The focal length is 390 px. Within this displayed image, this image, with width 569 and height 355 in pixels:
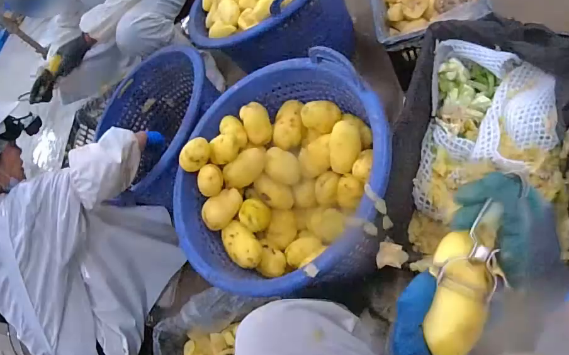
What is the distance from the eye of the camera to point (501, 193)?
300 mm

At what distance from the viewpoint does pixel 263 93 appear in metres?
0.827

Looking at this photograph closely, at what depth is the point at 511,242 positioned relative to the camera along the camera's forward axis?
28.9 cm

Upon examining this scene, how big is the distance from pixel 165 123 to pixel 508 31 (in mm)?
1061

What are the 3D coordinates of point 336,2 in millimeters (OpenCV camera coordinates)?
(117, -476, 977)

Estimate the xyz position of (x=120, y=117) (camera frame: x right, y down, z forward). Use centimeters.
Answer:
(-52.8, -18.4, 113.6)

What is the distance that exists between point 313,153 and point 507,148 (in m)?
0.380

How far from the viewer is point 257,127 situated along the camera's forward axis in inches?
32.51

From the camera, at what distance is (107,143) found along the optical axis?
756mm

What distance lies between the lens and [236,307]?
79.0 cm

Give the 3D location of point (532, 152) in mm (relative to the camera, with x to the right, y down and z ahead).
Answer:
(432, -49, 581)

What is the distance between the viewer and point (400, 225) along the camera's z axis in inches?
27.66

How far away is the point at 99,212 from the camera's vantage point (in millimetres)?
819

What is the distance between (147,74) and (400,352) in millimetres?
1048

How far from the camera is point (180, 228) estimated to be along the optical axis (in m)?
0.750
